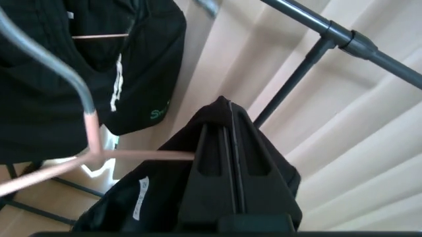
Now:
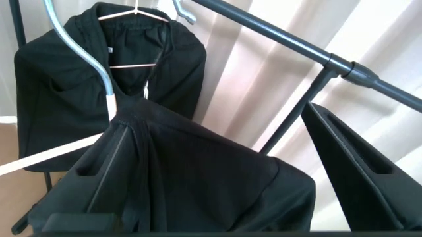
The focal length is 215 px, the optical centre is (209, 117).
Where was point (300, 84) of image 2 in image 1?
[288, 58]
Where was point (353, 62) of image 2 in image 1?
[353, 31]
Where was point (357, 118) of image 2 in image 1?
[341, 92]
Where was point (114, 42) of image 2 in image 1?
[74, 5]
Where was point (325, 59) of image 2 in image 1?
[324, 27]
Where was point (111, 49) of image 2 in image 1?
[71, 14]
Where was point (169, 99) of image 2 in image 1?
[146, 75]
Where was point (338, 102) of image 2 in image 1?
[322, 76]
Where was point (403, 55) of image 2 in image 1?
[394, 26]
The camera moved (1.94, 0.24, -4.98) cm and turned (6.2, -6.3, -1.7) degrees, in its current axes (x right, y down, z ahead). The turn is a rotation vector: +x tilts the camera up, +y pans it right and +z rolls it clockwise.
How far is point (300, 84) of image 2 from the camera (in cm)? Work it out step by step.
Same point in image 1: (288, 58)
Lens distortion: small
With the camera's turn undone = (288, 58) rotated by (-6.2, 6.3, 1.7) degrees = (315, 83)
Parallax in x = 315 - 300 = 15 px
Pixels from centre = 315 - 209 = 106 px
Depth = (focal length * move right - pixels from centre * move ahead) / parallax = (215 * 1.94 - 106 * (-4.98)) / 15 = (417.1 - (-527.88)) / 15 = 944.98 / 15 = 63.0 cm
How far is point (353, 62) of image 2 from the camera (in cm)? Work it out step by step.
Same point in image 1: (353, 31)
Lens distortion: small
With the camera's turn undone = (353, 31) rotated by (-6.2, 6.3, 1.7) degrees = (386, 56)
Parallax in x = 386 - 353 = 33 px
Pixels from centre = 386 - 209 = 177 px
Depth = (focal length * move right - pixels from centre * move ahead) / parallax = (215 * 1.94 - 177 * (-4.98)) / 33 = (417.1 - (-881.46)) / 33 = 1298.56 / 33 = 39.4 cm
